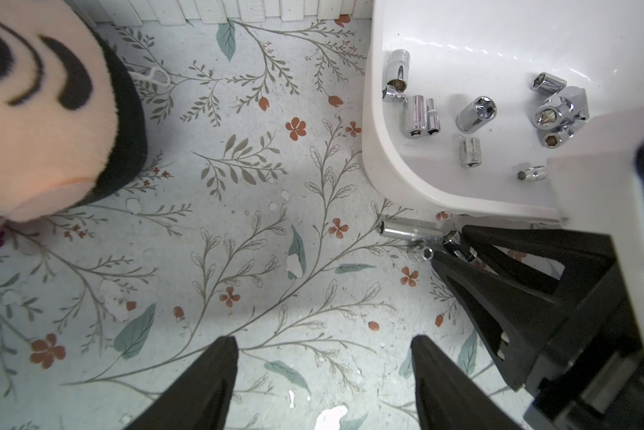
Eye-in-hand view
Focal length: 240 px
Does the end effector need a leftward or rightward shift to align with the small screw at (x=423, y=254)? Reply in plain English.
Answer: Right, that's it.
Does the end effector need a leftward or rightward shift to align with the long screw at (x=409, y=232)? Reply in plain English.
Answer: Right, that's it.
How far forward along the tool axis does the long screw at (x=409, y=232) sit relative to the gripper's fingertips? Reply in plain English.
Answer: About 0.091 meters.
Looking down the gripper's axis, how far ahead of the tips is the small screw at (x=423, y=254)? Reply in plain English.
Answer: That'd be 0.083 meters.
